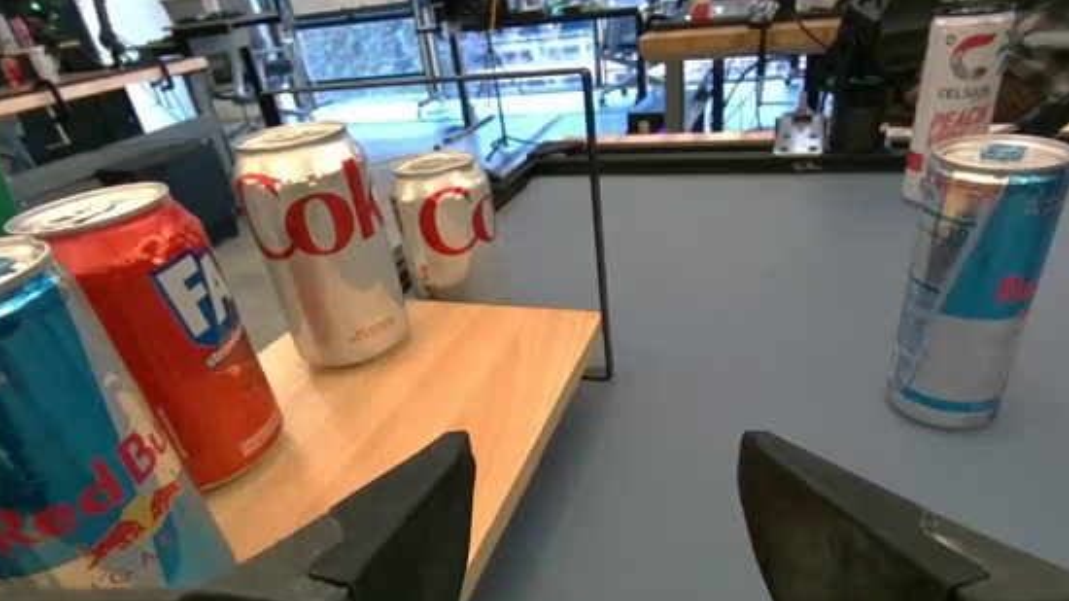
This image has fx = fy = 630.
- Because of the white-and-red can at pixel 302,170, which side of the frame is the safe lane, right or left?
- Right
- Suppose the white-and-red can at pixel 302,170 got nudged directly away from the red can at pixel 129,242. Would it move to the right or left in the image?
- Right
